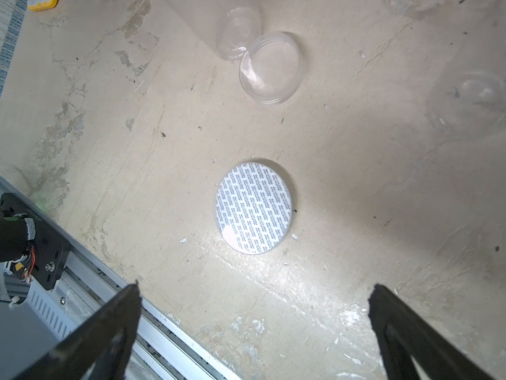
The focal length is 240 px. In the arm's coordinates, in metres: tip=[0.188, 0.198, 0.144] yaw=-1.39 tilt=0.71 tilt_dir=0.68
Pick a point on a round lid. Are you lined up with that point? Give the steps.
Round lid: pixel (254, 202)
Going straight down, the gripper lands at: (312, 249)
Error right in the picture ~ -0.055 m
Error up in the picture ~ 0.040 m
Picture right, in the arm's axes = (cos(yaw), sin(yaw)) = (cos(-1.39), sin(-1.39)) = (0.180, -0.984)
Picture up, in the arm's axes = (-sin(yaw), cos(yaw)) = (0.984, 0.180)
Move = error right * picture right + error up * picture up = -0.055 * (0.180, -0.984) + 0.040 * (0.984, 0.180) = (0.029, 0.061) m
New position = tip + move = (0.188, 0.198) + (0.029, 0.061) = (0.217, 0.259) m
Length of the move = sqrt(0.029**2 + 0.061**2) = 0.068 m
Lined up (within 0.02 m)? 0.068 >= 0.02, so no
